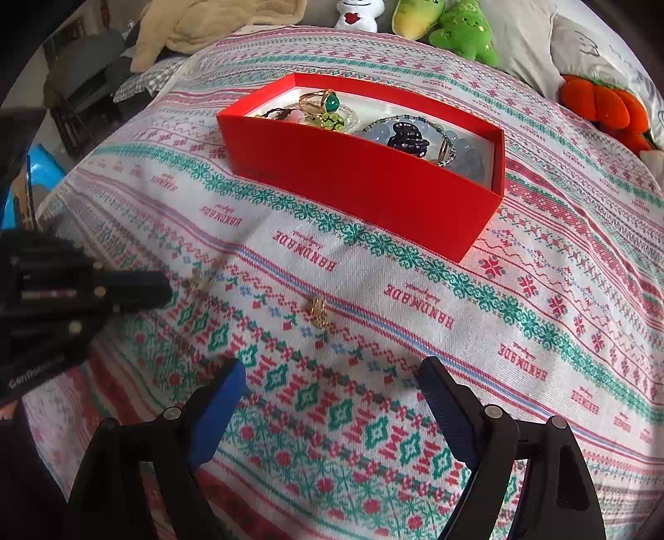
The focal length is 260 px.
**Does pixel column 308, row 164 lie farther from the camera than pixel column 184, row 153?**
No

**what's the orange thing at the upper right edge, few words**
A pumpkin-shaped plush or cushion

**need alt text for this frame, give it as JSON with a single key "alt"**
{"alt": "Gripper jaws over a patterned cloth with small gold pieces on it, near an open red box of jewelry and some plush toys"}

**Tell me how far into the scene pixel column 335, row 315 sits, measured from the camera. A rough figure will do.**
13 cm

**What's the z-distance of pixel column 279, row 276 from the camera? A rough figure will do.**
14 cm

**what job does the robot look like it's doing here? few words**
Putting small jewelry into a box

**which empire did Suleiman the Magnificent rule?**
Suleiman the Magnificent ruled the Ottoman Empire.

**Could you estimate how far the red box at pixel column 365, row 187 is from the camera? A rough figure will do.**
13 cm

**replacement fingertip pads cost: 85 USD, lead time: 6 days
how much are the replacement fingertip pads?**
85 USD

